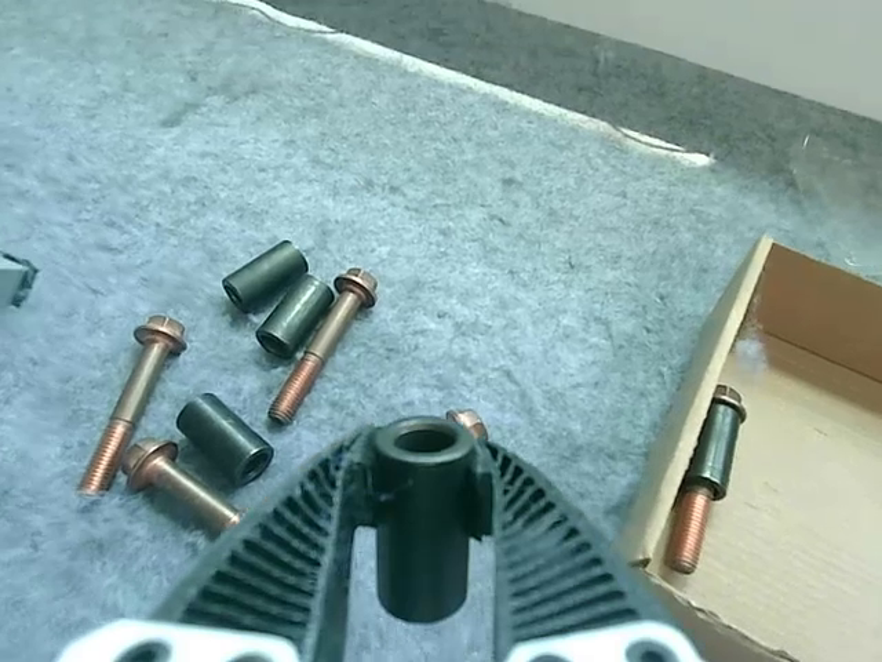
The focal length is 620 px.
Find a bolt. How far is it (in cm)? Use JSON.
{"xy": [160, 337], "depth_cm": 24.9}
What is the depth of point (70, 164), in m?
0.321
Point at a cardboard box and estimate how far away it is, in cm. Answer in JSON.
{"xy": [786, 585], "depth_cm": 22.0}
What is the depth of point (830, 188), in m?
0.356
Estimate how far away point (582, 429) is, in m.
0.252
